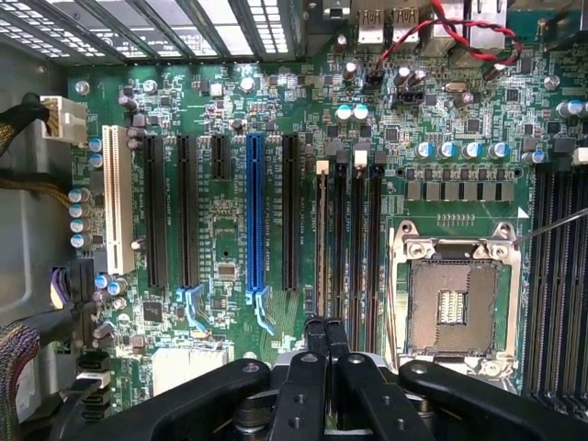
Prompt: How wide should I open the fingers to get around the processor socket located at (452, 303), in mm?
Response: 48mm

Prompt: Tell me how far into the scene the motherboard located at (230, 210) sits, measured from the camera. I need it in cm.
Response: 21.7cm

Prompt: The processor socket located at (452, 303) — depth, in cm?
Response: 21.2cm

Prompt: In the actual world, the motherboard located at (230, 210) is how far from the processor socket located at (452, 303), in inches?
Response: 5.6in

